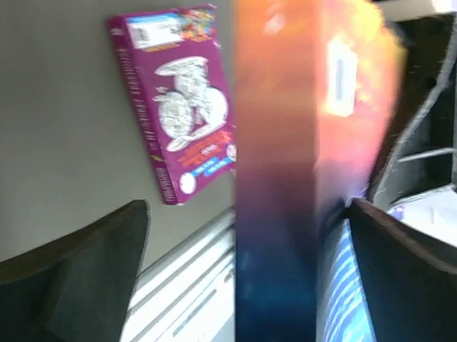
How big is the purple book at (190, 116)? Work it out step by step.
Physical size ~ 19.3 cm
Edge pixels: (159, 11), (210, 181)
Apparent size = sqrt((210 - 159)**2 + (181 - 11)**2) = 177 px
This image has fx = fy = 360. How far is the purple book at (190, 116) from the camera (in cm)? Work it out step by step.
Depth = focal length * physical size / apparent size = 360 * 19.3 / 177 = 39.3 cm
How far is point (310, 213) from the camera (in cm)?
11.0
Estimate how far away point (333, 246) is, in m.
0.128
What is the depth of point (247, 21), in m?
0.103
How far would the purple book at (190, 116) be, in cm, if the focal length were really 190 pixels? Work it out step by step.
Depth = focal length * physical size / apparent size = 190 * 19.3 / 177 = 20.7 cm
